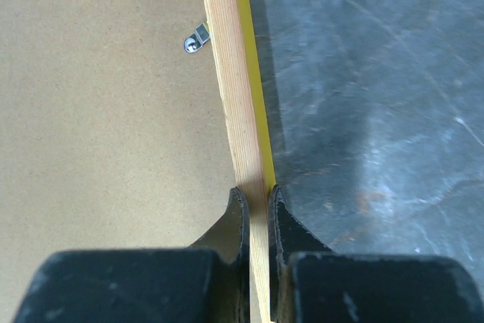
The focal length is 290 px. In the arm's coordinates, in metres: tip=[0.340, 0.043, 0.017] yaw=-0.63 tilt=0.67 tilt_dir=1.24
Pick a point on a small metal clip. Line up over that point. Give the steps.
Small metal clip: pixel (195, 40)
Going straight down, the gripper lands at: (266, 188)
Error right in the picture: about -0.035 m
Error up in the picture: about 0.076 m
Picture right, in the arm's axes = (cos(yaw), sin(yaw)) = (cos(-0.63), sin(-0.63)) = (0.808, -0.589)
Picture up, in the arm's axes = (-sin(yaw), cos(yaw)) = (0.589, 0.808)
Move = error right * picture right + error up * picture up = -0.035 * (0.808, -0.589) + 0.076 * (0.589, 0.808) = (0.016, 0.082) m
Goal = tip + move = (0.340, 0.043) + (0.016, 0.082) = (0.356, 0.125) m
Distance to move = sqrt(0.016^2 + 0.082^2) = 0.084 m
Lined up to begin with (within 0.02 m)? 0.084 >= 0.02, so no
